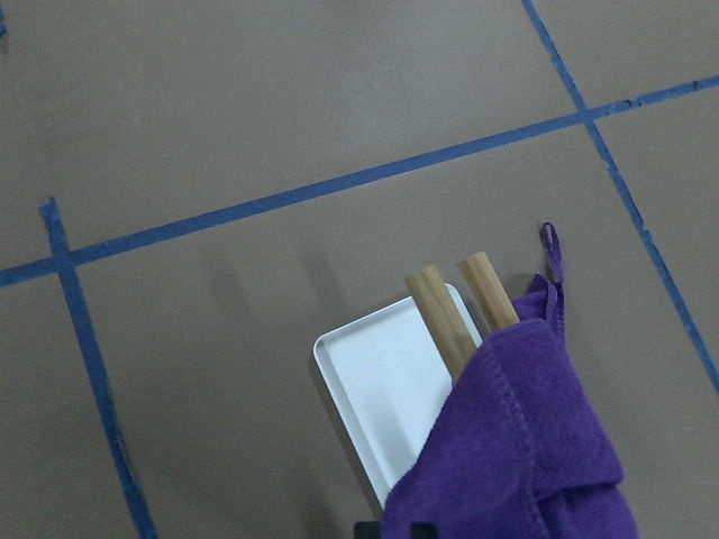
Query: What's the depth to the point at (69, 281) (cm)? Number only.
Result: 31.4
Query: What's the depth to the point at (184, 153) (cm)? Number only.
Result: 35.0
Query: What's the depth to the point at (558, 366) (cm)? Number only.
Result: 19.5
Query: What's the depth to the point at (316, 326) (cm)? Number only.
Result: 33.9
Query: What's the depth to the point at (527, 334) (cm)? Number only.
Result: 19.8
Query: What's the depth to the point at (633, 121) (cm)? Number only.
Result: 44.0
